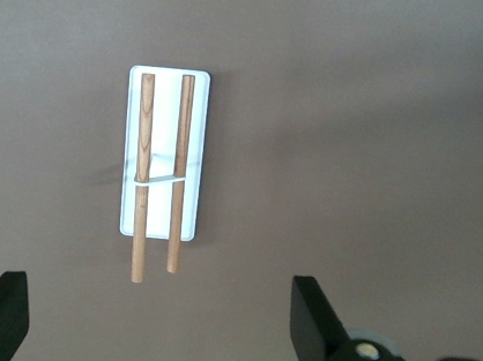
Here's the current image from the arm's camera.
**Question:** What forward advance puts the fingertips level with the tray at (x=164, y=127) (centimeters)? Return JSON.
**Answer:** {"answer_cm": 41.9}

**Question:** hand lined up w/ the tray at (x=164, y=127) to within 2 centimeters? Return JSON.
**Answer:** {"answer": false}

